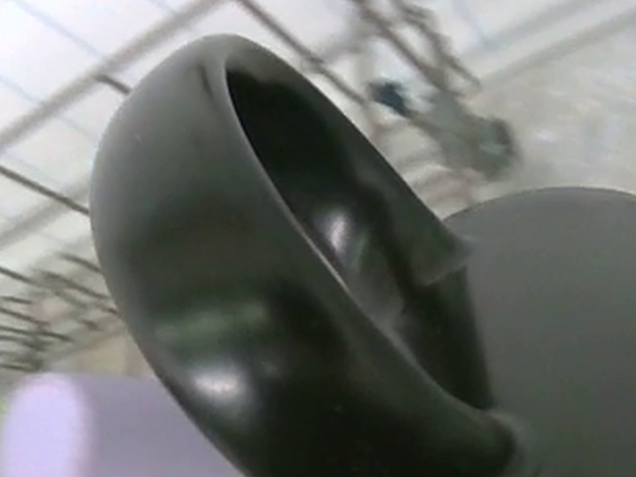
What's the range from the camera to the spot at pixel (27,414)?
Options: 7 inches | 25 inches | 49 inches | 13 inches
13 inches
How far are the spot at pixel (536,241) and the spot at pixel (186,163) from each other?
Options: 2 inches | 5 inches
2 inches
Please give distance of the spot at pixel (108,87) from the spot at pixel (550,369).
Options: 19 inches | 10 inches
19 inches
Depth estimate for the spot at pixel (108,87), please.
Options: 11 inches | 21 inches
21 inches
Depth-wise, how much farther is the spot at pixel (497,184) than the spot at pixel (186,163)?
Options: 15 inches | 7 inches
15 inches
